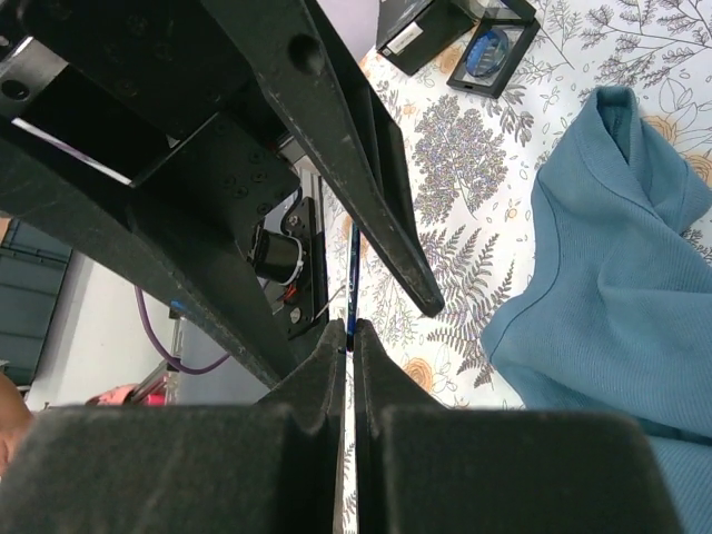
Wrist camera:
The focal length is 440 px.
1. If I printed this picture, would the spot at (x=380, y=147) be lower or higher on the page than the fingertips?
Higher.
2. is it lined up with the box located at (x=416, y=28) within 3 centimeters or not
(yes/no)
No.
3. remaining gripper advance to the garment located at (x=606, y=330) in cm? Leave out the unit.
4.6
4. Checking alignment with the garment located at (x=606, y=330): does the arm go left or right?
right
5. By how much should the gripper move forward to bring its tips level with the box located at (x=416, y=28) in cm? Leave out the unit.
39.3
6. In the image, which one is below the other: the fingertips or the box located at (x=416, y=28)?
The fingertips.
